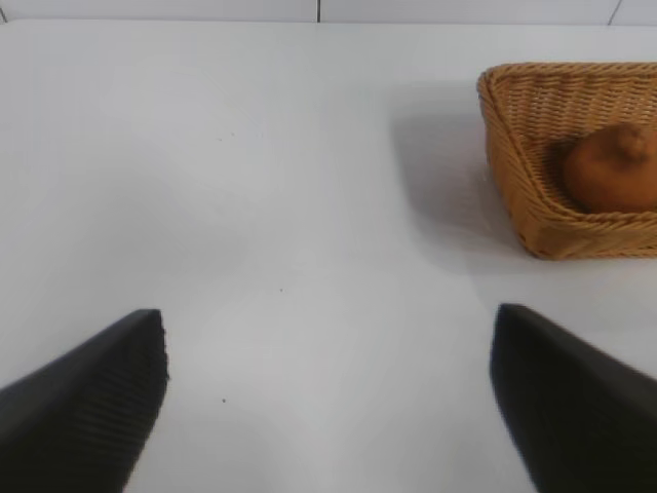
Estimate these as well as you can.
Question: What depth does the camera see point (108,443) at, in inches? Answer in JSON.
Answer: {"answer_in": 3.8}

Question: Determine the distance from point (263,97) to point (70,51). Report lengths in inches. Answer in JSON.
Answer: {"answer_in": 9.3}

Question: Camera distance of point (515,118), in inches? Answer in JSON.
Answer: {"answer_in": 20.3}

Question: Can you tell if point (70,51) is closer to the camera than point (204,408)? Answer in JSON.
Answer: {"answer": false}

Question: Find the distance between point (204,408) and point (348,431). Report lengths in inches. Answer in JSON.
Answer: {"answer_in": 3.9}

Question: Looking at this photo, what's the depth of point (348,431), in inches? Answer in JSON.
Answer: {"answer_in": 14.1}

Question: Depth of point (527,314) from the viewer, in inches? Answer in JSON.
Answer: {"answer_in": 4.4}

